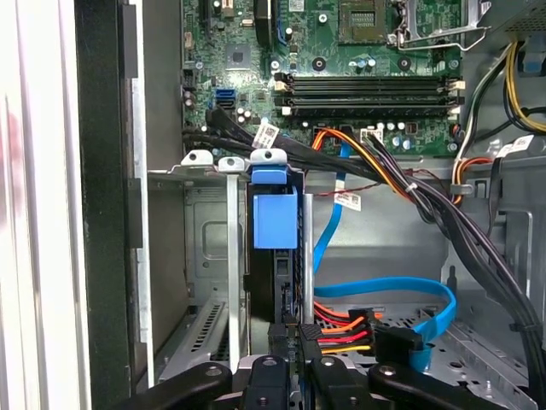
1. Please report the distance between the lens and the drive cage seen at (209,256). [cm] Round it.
Maybe 32 cm.
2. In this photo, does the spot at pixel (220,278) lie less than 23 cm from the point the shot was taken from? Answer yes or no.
No
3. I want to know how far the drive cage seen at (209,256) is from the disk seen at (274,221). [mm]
Around 172 mm, point to point.
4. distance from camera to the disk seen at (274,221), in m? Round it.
0.16 m, roughly.
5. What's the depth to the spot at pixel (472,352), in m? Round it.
It's 0.23 m away.
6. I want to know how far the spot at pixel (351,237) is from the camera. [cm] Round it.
Somewhere near 32 cm.
